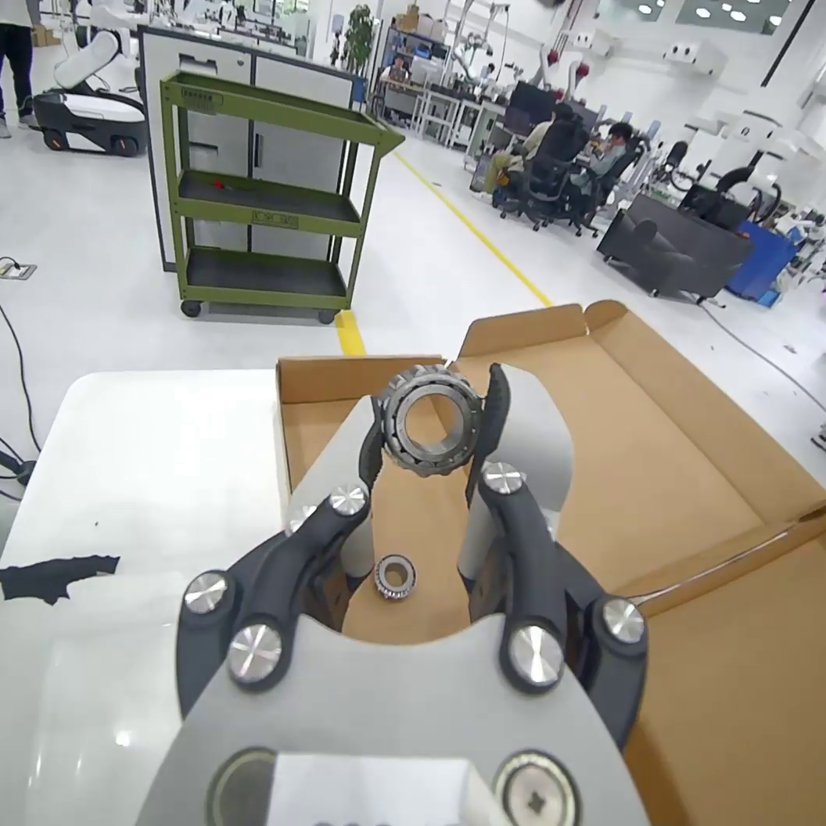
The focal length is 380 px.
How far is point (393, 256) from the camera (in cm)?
227.9
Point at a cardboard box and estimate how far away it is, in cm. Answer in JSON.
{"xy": [781, 658], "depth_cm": 22.6}
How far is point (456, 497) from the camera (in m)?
0.413
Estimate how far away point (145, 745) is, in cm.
22.5
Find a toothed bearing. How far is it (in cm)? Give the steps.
Location: (419, 382)
Opposite edges: (430, 365), (430, 475)
Apparent size = 475 - 365 = 110 px
True size ≈ 3.6 cm
Depth = focal length × true size / apparent size = 380 × 3.6 / 110 = 12.4 cm
